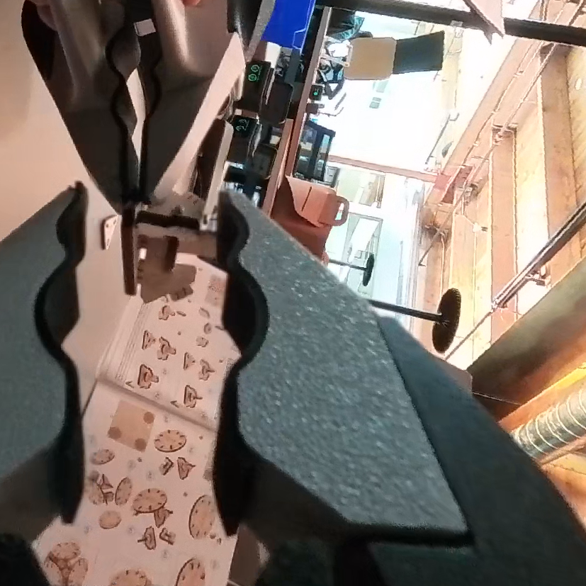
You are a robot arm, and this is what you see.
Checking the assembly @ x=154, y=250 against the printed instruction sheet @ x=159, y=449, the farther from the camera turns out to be the printed instruction sheet.
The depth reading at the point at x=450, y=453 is 0.079 m.
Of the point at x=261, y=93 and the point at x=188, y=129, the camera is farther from the point at x=261, y=93.
